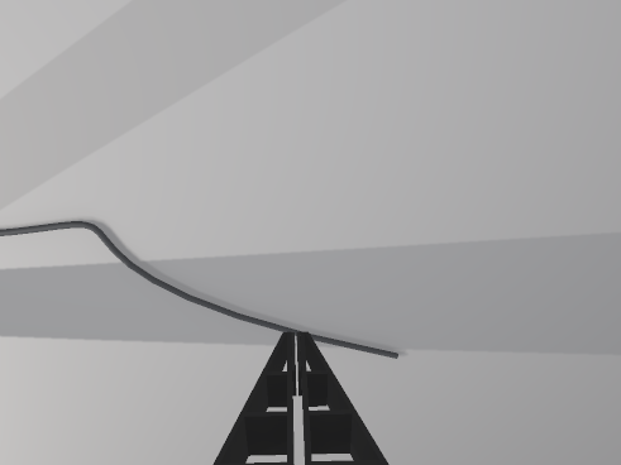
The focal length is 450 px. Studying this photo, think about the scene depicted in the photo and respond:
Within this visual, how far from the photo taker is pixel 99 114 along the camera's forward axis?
24.2cm

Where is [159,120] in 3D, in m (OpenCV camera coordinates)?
(-0.082, -0.061, 0.245)

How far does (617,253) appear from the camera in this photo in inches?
11.59

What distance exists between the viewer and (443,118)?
25.1cm

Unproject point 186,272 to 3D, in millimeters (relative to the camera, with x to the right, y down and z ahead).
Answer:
(-81, 26, 289)

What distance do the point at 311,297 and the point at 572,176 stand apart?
171 mm

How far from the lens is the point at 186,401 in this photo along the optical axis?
343mm

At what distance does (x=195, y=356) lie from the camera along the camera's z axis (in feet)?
1.059

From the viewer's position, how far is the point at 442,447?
0.377 m

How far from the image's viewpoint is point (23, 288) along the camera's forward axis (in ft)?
0.954

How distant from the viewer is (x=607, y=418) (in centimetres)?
36.6

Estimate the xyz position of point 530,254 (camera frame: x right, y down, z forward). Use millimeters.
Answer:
(138, 14, 293)

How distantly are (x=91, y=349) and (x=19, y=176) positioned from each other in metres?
0.132

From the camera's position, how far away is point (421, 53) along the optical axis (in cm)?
23.5
